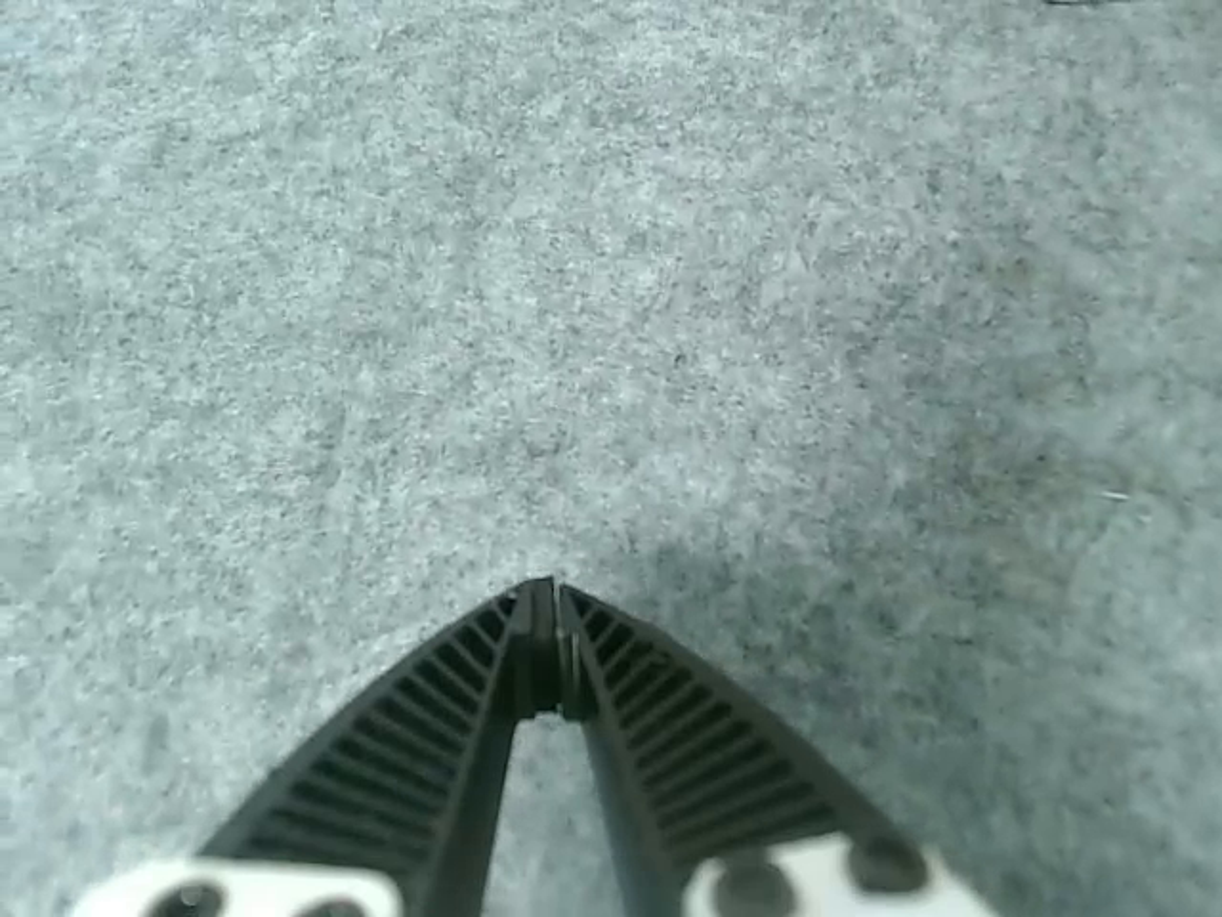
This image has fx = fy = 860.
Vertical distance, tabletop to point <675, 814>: 6.9 centimeters
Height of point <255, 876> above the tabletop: 8.0 centimeters
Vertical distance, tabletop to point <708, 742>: 6.1 centimeters
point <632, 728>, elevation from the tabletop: 5.8 centimeters
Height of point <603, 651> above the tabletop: 4.3 centimeters
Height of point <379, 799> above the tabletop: 6.8 centimeters
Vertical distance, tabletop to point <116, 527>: 0.0 centimeters
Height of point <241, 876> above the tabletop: 8.0 centimeters
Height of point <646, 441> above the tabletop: 0.0 centimeters
